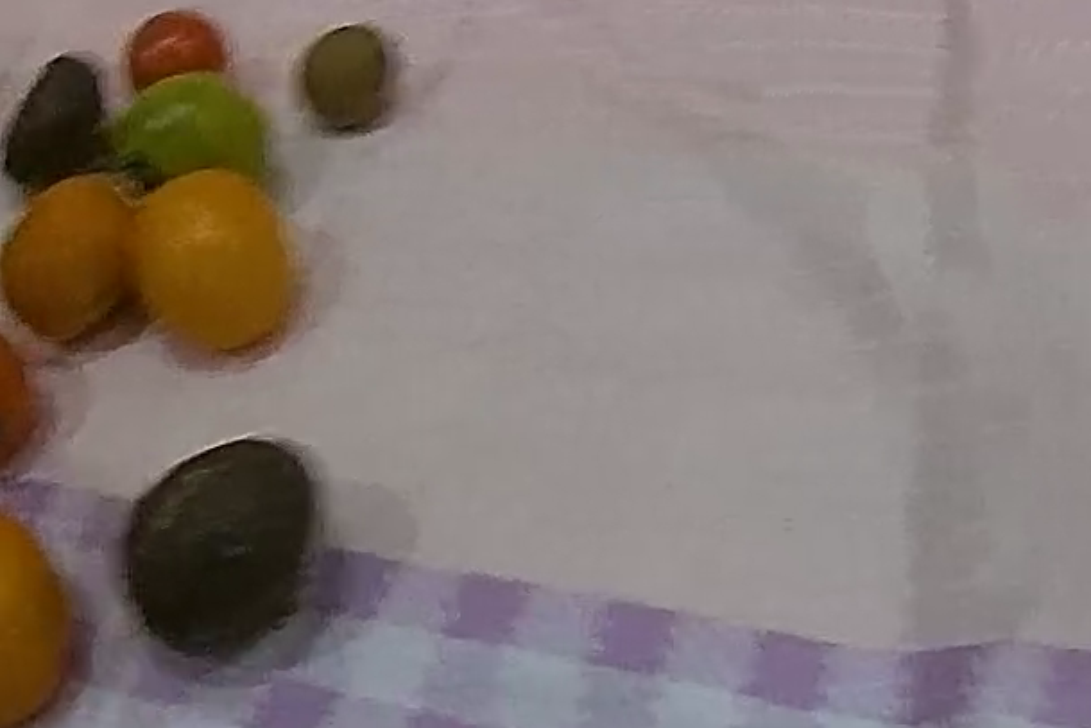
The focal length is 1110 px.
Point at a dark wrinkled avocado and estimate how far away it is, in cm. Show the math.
Pixel: (217, 542)
Endpoints: (220, 445), (220, 655)
Apparent size = 655 − 445 = 210 px
Actual size ≈ 3.4 cm
Depth = focal length × actual size / apparent size = 1110 × 3.4 / 210 = 18.0 cm
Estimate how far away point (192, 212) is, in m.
0.21
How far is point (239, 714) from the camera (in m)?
0.17
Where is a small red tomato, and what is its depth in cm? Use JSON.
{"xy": [178, 40], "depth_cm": 26.1}
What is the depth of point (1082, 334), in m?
0.20
